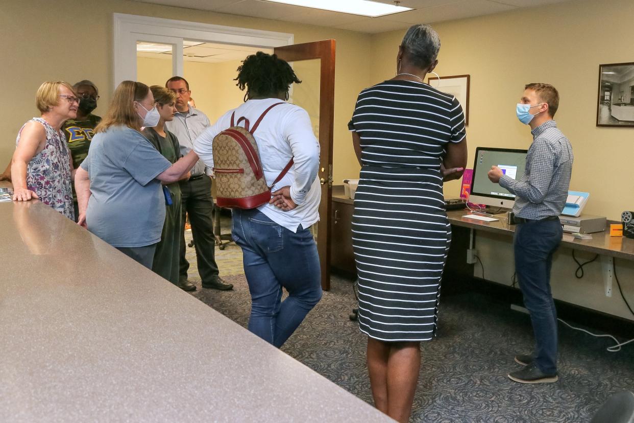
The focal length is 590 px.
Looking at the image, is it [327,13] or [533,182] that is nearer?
[533,182]

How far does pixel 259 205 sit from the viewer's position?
2.22 m

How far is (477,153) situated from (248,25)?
2.26 m

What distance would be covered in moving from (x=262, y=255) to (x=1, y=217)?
1.05 meters

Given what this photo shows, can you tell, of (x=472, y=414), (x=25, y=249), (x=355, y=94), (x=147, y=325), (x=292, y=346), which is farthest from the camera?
(x=355, y=94)

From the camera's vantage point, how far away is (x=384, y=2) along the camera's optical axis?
4180 millimetres

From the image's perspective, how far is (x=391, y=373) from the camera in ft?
6.88

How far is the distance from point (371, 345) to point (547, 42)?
3.04m

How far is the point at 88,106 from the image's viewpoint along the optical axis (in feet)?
12.5

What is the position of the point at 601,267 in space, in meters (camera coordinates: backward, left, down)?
(-3.83, -1.86, 0.36)

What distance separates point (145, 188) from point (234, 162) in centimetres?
59

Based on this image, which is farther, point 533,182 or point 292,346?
point 292,346

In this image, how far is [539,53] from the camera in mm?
4277

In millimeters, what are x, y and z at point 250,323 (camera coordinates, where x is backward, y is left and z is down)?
(-2439, 277, 464)

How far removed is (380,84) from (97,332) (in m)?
1.31

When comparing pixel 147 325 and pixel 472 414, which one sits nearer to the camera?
pixel 147 325

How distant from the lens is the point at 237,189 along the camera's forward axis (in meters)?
2.19

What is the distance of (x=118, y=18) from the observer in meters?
4.46

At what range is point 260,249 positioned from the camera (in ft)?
7.59

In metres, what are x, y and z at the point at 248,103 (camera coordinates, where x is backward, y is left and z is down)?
(-2.29, 0.27, -0.42)

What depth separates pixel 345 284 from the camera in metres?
4.79

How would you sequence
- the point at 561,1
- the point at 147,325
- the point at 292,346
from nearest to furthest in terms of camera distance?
the point at 147,325, the point at 292,346, the point at 561,1

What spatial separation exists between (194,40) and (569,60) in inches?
115
